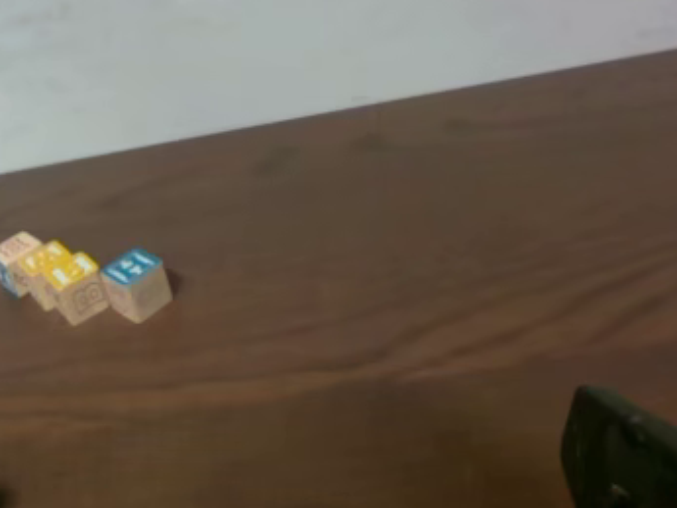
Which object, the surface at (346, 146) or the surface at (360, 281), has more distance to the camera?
The surface at (346, 146), I'd say.
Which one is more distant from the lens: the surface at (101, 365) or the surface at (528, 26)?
The surface at (528, 26) is further away.
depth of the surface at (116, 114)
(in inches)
I'd say 22.4 inches.
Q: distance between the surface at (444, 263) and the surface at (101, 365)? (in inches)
Close to 8.3 inches.
